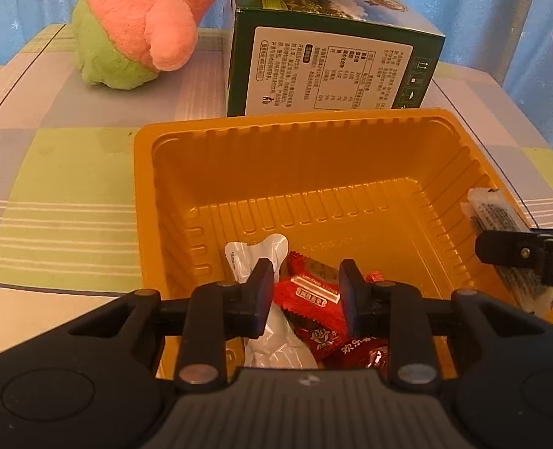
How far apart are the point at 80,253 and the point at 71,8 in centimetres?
69.6

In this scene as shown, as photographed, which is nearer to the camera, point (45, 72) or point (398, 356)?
point (398, 356)

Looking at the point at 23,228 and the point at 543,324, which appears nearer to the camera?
the point at 543,324

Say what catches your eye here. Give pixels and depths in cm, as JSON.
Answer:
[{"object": "white packet", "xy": [276, 344], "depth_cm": 21.3}, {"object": "ribbed orange plastic tray", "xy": [298, 141], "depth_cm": 27.5}]

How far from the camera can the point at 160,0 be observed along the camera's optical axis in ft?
1.02

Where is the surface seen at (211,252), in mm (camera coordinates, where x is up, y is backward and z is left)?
(-21, -269, 47)

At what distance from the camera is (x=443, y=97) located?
47.6 centimetres

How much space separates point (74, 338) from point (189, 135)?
19.5 cm

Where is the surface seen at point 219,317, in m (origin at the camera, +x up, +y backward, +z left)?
(-0.022, -0.086, 0.014)

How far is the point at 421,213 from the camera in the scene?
0.32 m

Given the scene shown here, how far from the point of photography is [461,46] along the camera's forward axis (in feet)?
1.96

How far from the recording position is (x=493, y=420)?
4.6cm

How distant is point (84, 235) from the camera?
0.26 metres

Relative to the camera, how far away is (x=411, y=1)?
58.1cm

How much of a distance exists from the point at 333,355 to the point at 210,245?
4.61 inches

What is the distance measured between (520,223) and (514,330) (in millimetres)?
152

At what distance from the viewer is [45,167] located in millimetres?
292

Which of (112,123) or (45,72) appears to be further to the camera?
(45,72)
